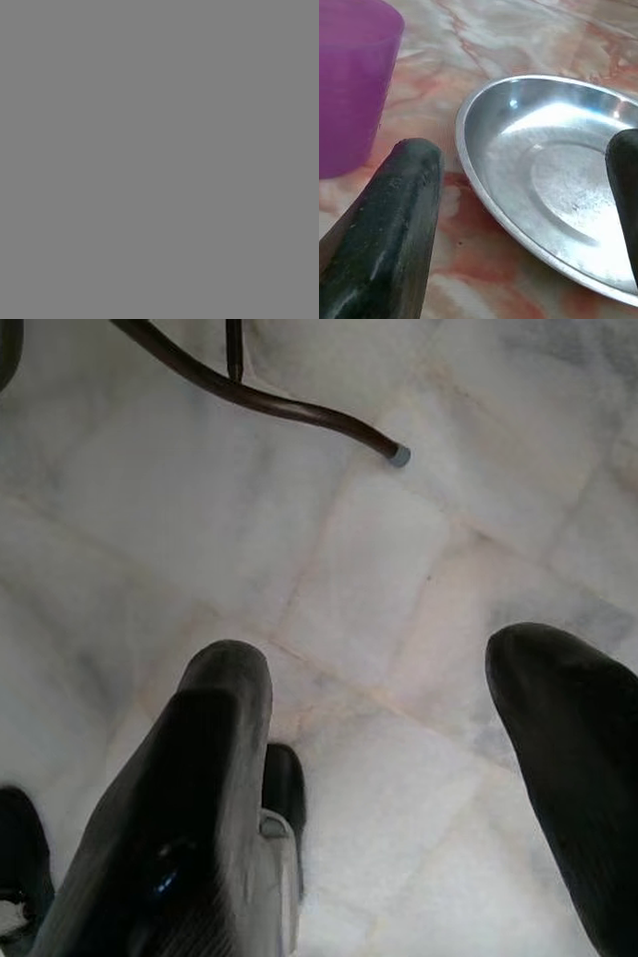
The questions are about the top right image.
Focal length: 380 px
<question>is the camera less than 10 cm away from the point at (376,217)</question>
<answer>Yes</answer>
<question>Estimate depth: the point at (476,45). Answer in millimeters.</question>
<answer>392 mm</answer>
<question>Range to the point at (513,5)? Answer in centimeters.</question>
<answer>54.3 cm</answer>
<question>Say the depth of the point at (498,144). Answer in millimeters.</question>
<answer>252 mm</answer>
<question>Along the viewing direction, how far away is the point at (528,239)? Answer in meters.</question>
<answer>0.168 m</answer>
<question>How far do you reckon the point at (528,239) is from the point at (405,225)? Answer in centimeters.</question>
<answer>11.0 cm</answer>
